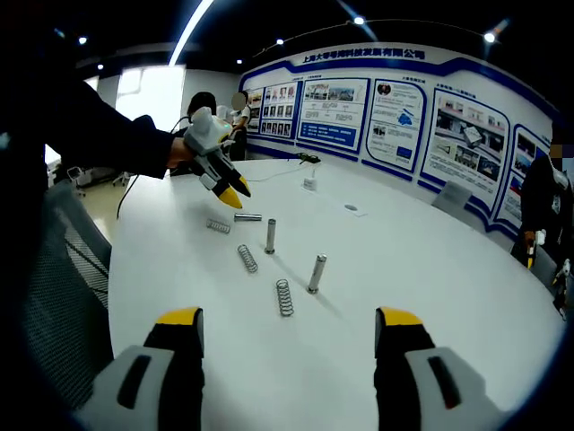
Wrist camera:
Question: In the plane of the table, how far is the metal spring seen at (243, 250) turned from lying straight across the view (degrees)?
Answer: 59 degrees

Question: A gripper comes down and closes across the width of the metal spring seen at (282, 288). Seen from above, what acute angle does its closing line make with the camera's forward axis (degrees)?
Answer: 82 degrees

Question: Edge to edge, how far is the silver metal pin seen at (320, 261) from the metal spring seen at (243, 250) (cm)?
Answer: 7 centimetres

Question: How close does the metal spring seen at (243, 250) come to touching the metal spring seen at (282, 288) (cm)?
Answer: 4 centimetres

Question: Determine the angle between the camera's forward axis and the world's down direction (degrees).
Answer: 65 degrees

